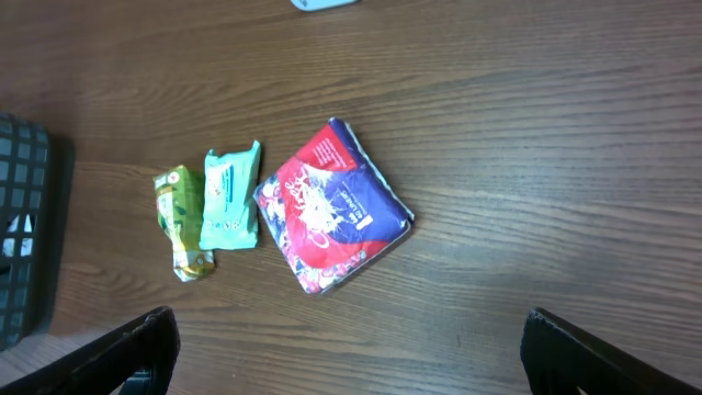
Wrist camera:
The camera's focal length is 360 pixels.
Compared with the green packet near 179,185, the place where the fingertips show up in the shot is lower.
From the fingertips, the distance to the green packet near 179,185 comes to 41.2 cm.
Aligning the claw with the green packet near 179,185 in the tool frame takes 21.4 cm left and 10.2 cm down.
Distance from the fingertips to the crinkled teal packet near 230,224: 35.8 cm.
